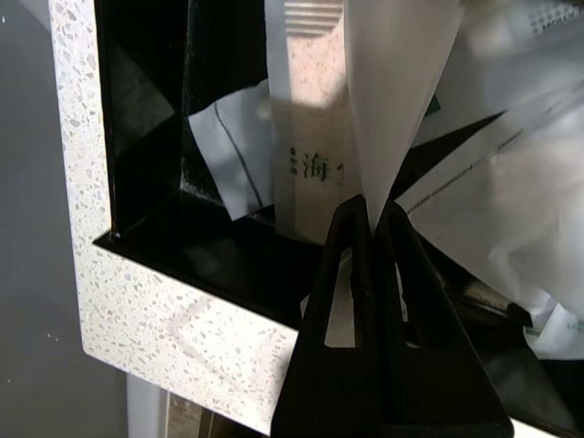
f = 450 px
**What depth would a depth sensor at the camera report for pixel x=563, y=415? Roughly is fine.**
About 13 centimetres

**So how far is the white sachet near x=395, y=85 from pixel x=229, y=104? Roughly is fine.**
About 6 centimetres

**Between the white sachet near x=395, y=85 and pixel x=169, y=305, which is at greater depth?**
Pixel x=169, y=305

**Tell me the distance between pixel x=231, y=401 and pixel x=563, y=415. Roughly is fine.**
About 19 centimetres

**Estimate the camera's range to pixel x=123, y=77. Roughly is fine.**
About 13 centimetres

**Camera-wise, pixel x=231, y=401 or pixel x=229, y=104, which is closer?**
Pixel x=229, y=104

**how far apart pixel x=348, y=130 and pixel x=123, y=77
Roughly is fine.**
About 7 centimetres

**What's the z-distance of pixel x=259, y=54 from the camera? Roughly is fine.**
About 14 centimetres

